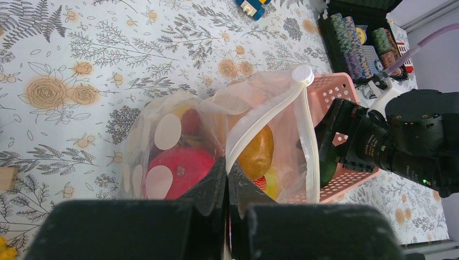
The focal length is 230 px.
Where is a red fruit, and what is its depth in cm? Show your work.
Pixel: (190, 121)
Opposite edges: (181, 119), (201, 124)
Apparent size = sqrt((201 - 181)**2 + (124 - 119)**2) = 21 px
Physical size ~ 2.1 cm
Distance = focal length * physical size / apparent size = 230 * 2.1 / 21 = 23.0 cm
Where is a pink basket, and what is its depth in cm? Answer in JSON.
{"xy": [332, 86], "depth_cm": 48.0}
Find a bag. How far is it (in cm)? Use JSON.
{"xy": [246, 125], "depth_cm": 14.2}
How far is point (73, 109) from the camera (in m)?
0.306
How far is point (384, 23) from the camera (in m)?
0.696
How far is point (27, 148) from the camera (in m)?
0.274
